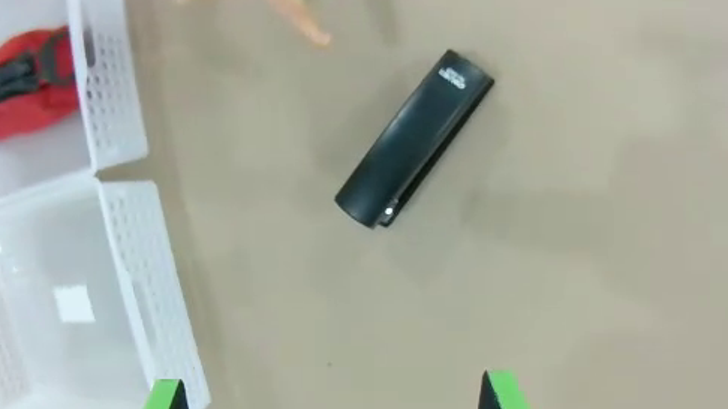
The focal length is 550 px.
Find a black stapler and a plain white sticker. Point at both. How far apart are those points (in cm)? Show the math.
Black stapler: at (414, 140), depth ≈ 30.3 cm
Plain white sticker: at (75, 309), depth ≈ 48.8 cm
Difference in the image plane ≈ 31.9 cm
Depth difference = 48.8 - 30.3 = 18.5 cm
Total distance = √(difference in the image plane² + depth difference²) = √(31.9² + 18.5²) = 36.9 cm
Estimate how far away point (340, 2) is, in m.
0.343
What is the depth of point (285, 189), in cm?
38.4
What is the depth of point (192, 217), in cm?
41.7
